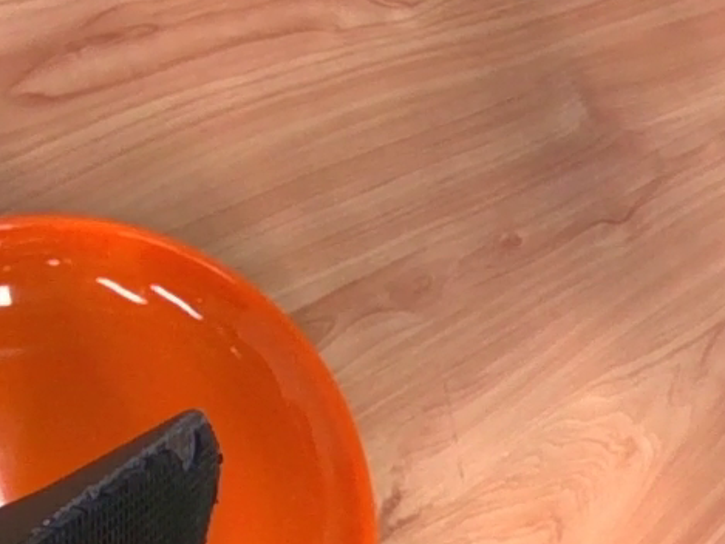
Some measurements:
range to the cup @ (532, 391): not in this picture
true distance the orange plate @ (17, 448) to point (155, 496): 5.2 inches
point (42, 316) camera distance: 10.0 inches
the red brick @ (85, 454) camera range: no red brick in view
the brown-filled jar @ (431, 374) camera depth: not visible
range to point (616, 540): 13.9 inches
